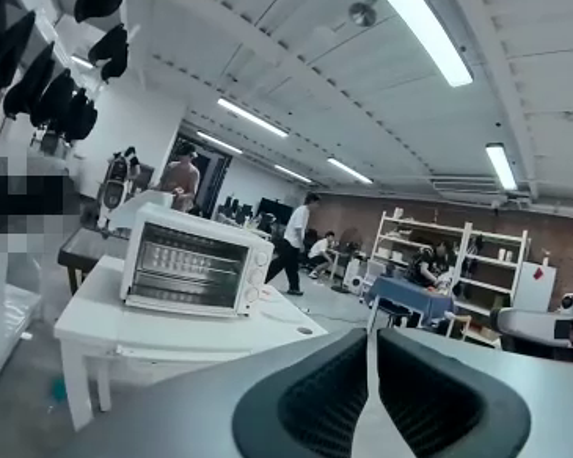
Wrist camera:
Question: Please compute the straight-line distance between the point at (299, 112) and the point at (322, 16). (Unit: m) Return JSON.
Answer: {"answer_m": 2.10}

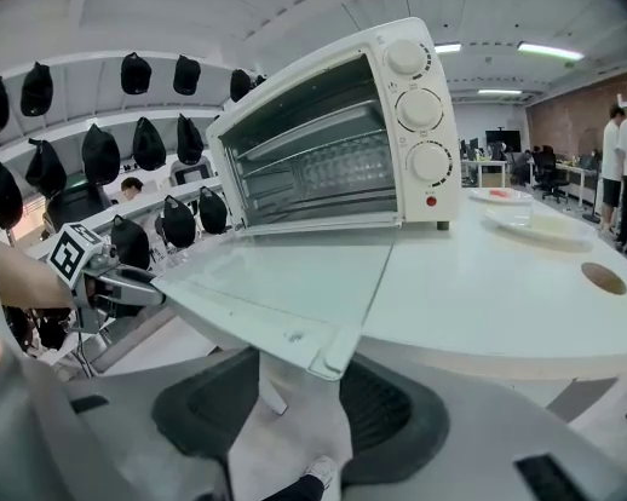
Question: Please compute the straight-line distance between the point at (144, 324) and the point at (355, 277). (Unit: m) Return JSON.
Answer: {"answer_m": 1.73}

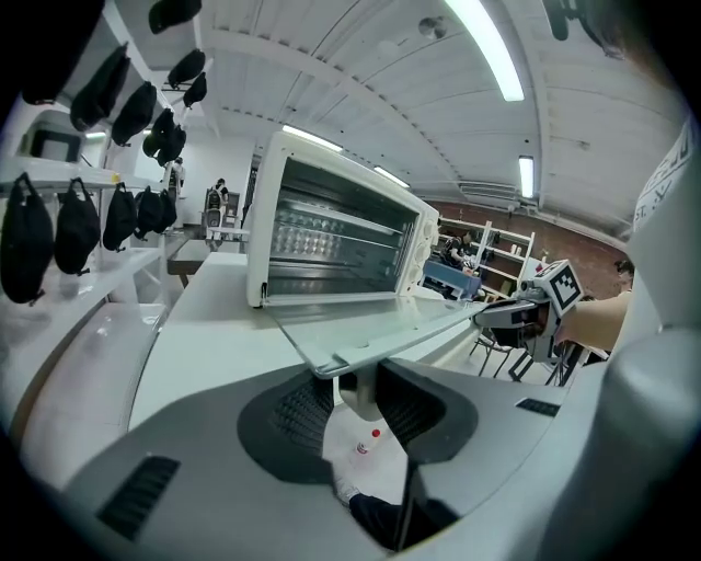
Question: Please compute the straight-line distance between the point at (251, 161) and the point at (271, 319). (Unit: m) Return JSON.
Answer: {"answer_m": 5.23}

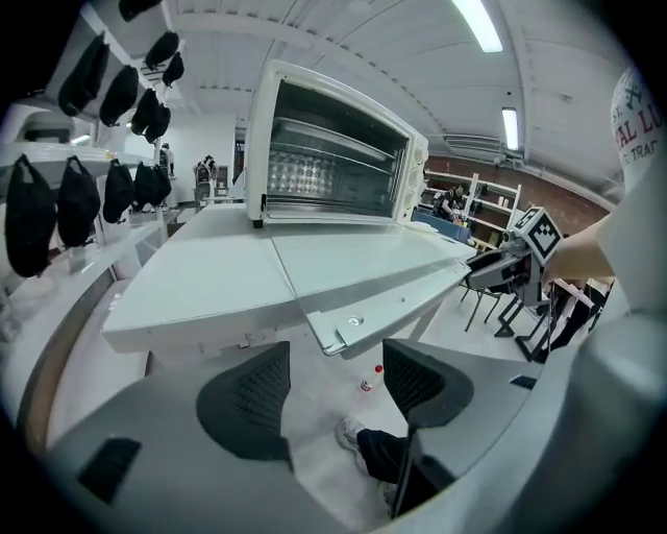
Question: Please compute the straight-line distance between the point at (440, 224) and the point at (247, 202). (Unit: m) Return JSON.
Answer: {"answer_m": 2.61}

